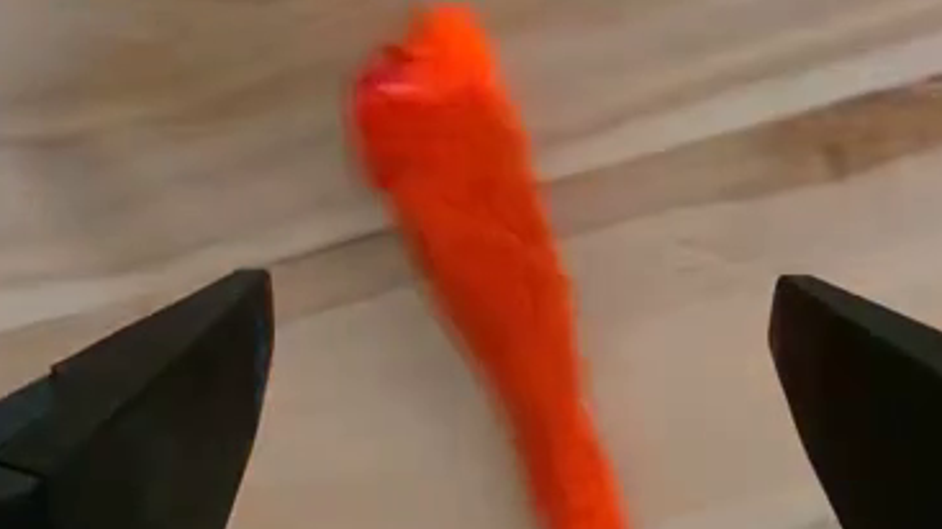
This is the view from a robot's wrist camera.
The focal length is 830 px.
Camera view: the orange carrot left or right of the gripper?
left
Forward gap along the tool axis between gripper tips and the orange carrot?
0.037 meters
